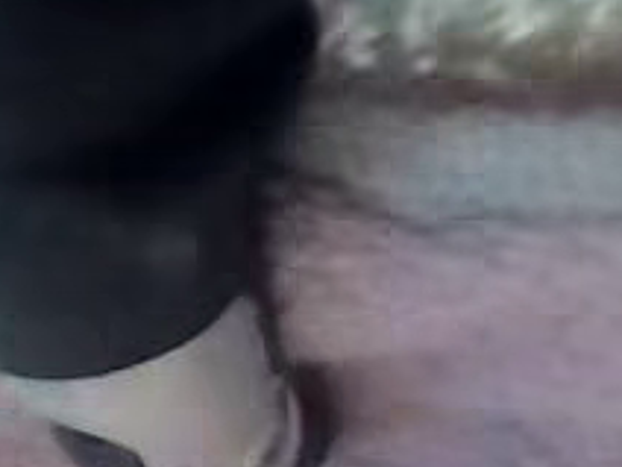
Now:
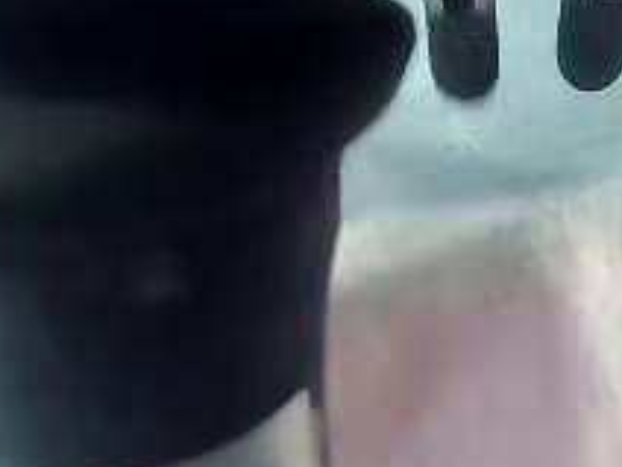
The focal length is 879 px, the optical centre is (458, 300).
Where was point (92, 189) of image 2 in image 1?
on the gripper
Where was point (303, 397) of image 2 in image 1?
on the gripper
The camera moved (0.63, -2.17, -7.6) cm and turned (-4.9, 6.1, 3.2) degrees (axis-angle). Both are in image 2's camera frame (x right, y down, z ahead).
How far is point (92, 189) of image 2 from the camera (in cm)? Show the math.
Match in image 1: it moves with the camera, so can't triangulate
Depth ~ 5.2 cm
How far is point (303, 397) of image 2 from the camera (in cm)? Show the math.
Match in image 1: it moves with the camera, so can't triangulate
Depth ~ 7.2 cm
